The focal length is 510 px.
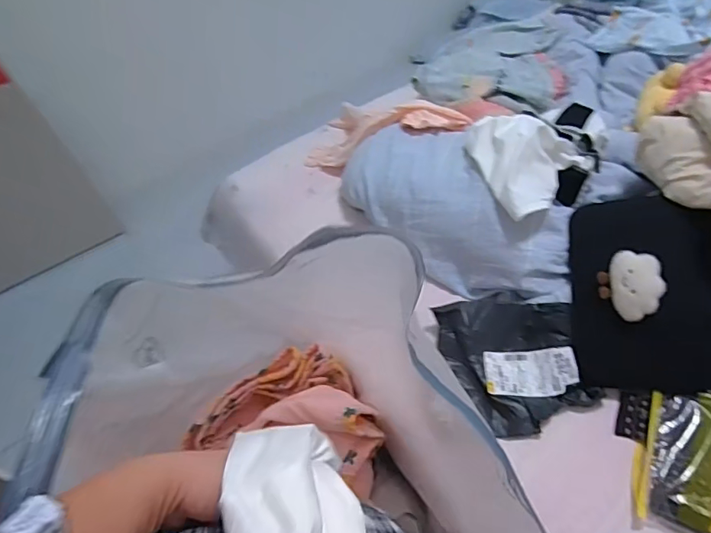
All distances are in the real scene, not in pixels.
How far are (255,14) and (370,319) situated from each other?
5.728 ft

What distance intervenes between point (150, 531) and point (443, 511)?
21.32 inches

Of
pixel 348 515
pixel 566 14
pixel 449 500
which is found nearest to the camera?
pixel 348 515

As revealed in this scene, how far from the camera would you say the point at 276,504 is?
0.333 meters

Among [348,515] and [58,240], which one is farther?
[58,240]

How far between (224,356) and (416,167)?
1.679ft

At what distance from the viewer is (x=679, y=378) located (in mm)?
788

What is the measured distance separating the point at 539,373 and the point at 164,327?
58.8cm

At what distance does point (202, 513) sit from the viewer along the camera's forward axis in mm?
355

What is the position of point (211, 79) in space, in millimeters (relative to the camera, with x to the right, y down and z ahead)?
(-584, -766, 2131)

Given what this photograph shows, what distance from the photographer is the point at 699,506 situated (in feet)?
2.180

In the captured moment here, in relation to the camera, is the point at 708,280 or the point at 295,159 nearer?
the point at 708,280

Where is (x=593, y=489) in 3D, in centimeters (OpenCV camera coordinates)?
(35.5, 33.4, 73.5)

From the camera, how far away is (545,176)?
0.877 m

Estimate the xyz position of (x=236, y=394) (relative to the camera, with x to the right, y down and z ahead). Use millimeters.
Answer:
(-212, 230, 932)

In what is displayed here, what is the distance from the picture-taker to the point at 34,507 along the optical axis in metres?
0.261

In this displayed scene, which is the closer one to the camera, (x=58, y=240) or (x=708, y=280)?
(x=708, y=280)

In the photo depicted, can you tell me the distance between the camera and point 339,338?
938 mm

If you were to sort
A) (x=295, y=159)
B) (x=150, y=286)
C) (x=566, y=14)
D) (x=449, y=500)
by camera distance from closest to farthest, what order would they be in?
(x=150, y=286) < (x=449, y=500) < (x=295, y=159) < (x=566, y=14)

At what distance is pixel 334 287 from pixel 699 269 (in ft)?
1.978

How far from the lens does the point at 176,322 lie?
0.641 metres

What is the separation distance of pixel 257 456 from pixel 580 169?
77.4 cm

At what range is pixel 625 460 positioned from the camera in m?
0.748
